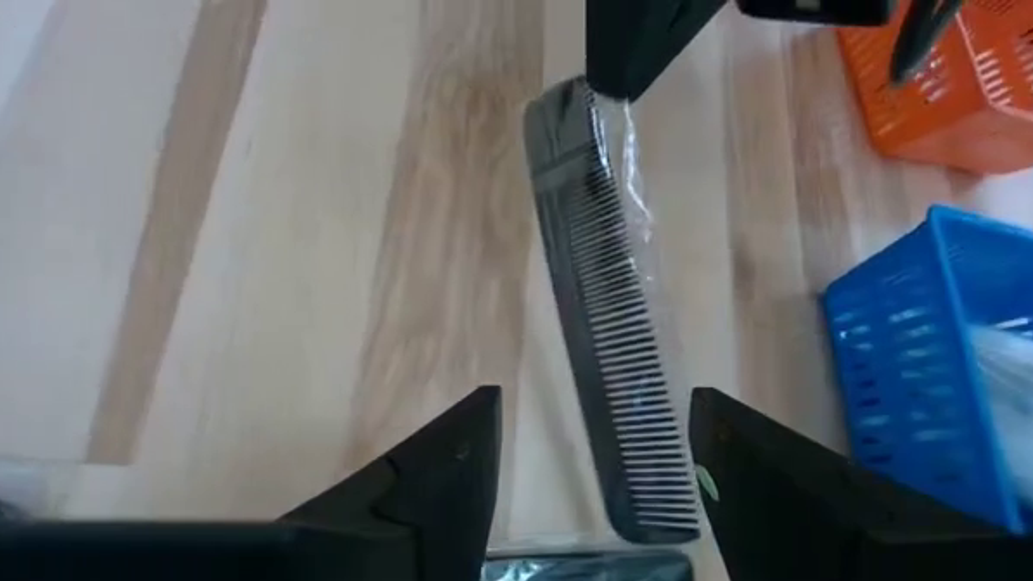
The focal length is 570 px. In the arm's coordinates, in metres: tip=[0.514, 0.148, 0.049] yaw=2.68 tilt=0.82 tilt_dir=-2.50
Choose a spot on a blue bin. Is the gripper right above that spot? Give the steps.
Blue bin: at (971, 270)
Spot straight below the gripper: (490, 443)
Error right in the image ≈ 0.196 m
Error up in the image ≈ 0.077 m
Image right, in the arm's axes = (cos(yaw), sin(yaw)) = (cos(2.68), sin(2.68)) = (-0.895, 0.445)
Image up, in the arm's axes = (-sin(yaw), cos(yaw)) = (-0.445, -0.895)
Move = error right * image right + error up * image up = 0.196 * (-0.895, 0.445) + 0.077 * (-0.445, -0.895) = (-0.210, 0.018) m
Goal = tip + move = (0.514, 0.148) + (-0.210, 0.018) = (0.304, 0.166) m
Length of the move = sqrt((-0.210)^2 + 0.018^2) = 0.211 m
Lined up (within 0.02 m)? 0.211 >= 0.02, so no
